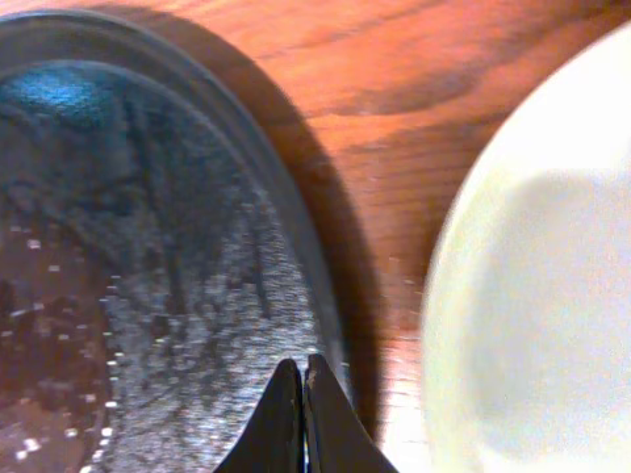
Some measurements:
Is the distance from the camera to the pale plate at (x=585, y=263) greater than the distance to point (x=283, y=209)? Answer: no
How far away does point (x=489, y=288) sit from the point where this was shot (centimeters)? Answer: 14.0
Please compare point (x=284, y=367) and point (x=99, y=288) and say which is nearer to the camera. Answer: point (x=284, y=367)
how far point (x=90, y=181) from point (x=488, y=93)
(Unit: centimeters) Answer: 17.1
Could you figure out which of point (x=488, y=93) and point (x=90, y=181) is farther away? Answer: point (x=90, y=181)
